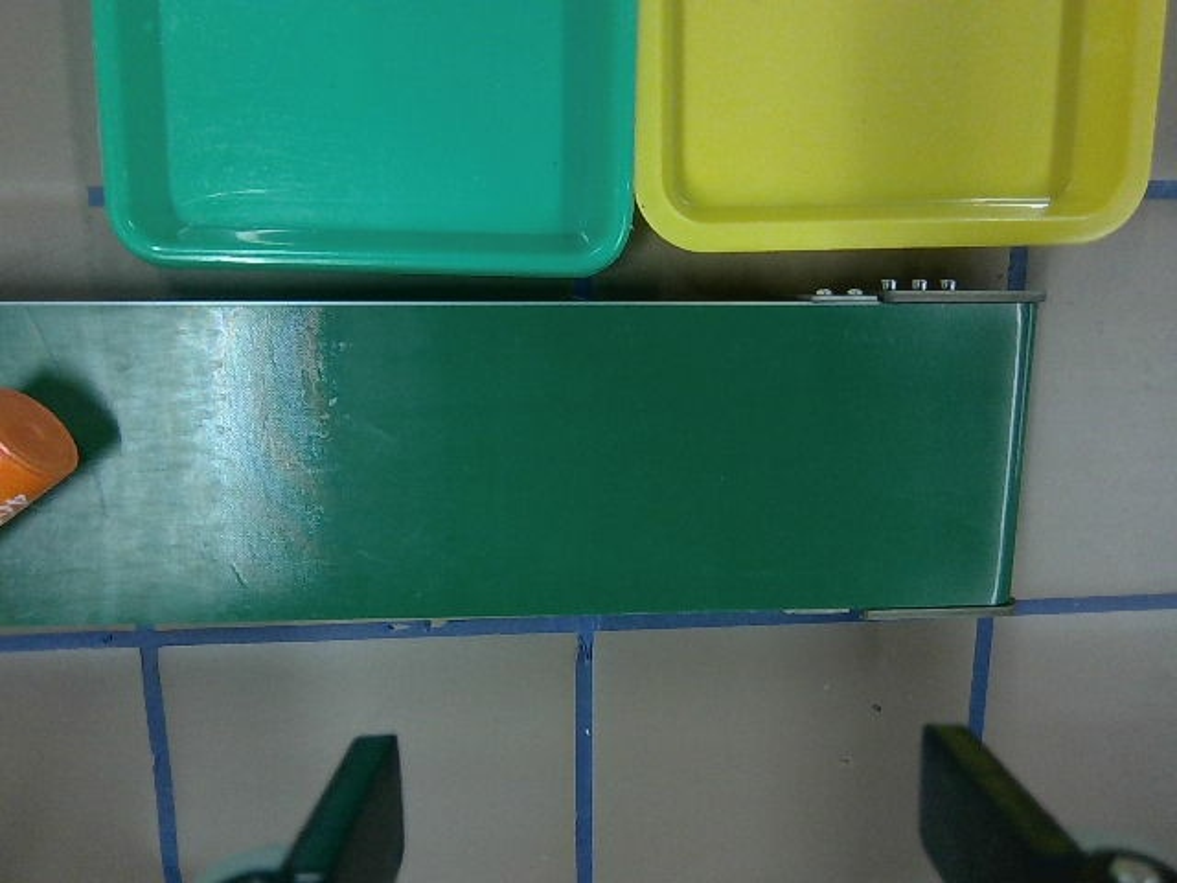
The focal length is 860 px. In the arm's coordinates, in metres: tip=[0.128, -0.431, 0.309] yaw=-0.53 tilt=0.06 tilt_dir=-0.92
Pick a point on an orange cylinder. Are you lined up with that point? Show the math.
Orange cylinder: pixel (39, 451)
Going straight down, the gripper lands at: (588, 495)
Gap right in the picture ≈ -0.235 m
Gap up in the picture ≈ 0.033 m
Picture right, in the arm's axes = (cos(yaw), sin(yaw)) = (cos(-0.53), sin(-0.53)) = (0.863, -0.506)
Picture up, in the arm's axes = (-sin(yaw), cos(yaw)) = (0.506, 0.863)
Move = gap right × picture right + gap up × picture up = -0.235 × (0.863, -0.506) + 0.033 × (0.506, 0.863) = (-0.186, 0.147) m
Target = tip + move = (0.128, -0.431) + (-0.186, 0.147) = (-0.058, -0.284) m
Length of the move = √((-0.186)² + 0.147²) = 0.237 m
Lined up (within 0.02 m)? 0.237 ≥ 0.02, so no
